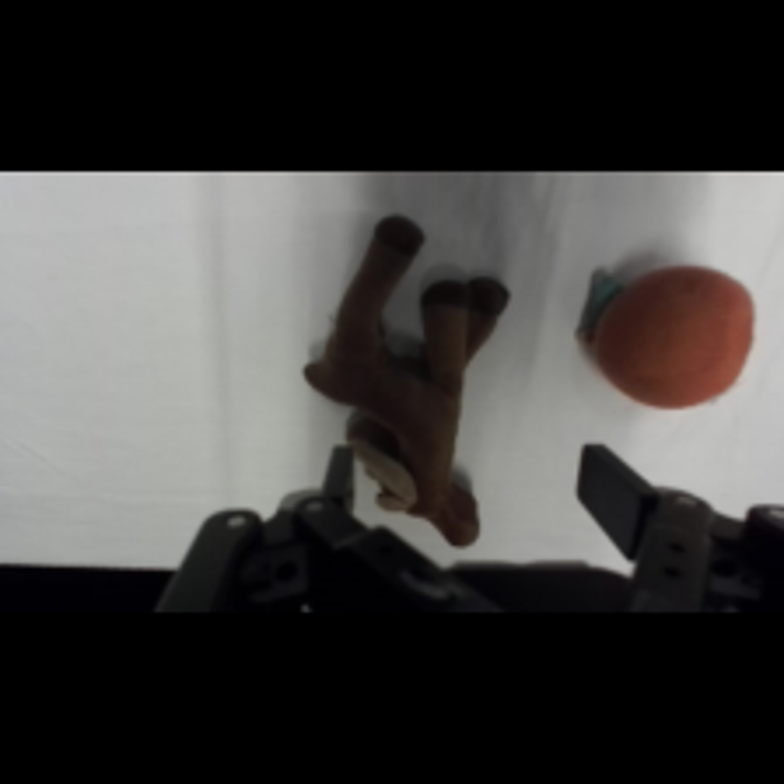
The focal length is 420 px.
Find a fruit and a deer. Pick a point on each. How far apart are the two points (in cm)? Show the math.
Fruit: pixel (673, 334), depth ~ 24.5 cm
Deer: pixel (404, 390), depth ~ 28.6 cm
Offset in the image plane ~ 15.8 cm
Depth offset = 28.6 - 24.5 = 4.1 cm
Distance = sqrt(offset in the image plane**2 + depth offset**2) = sqrt(15.8**2 + 4.1**2) = 16.3 cm
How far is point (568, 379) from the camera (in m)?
0.33
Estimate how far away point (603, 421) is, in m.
0.34
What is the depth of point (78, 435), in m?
0.35
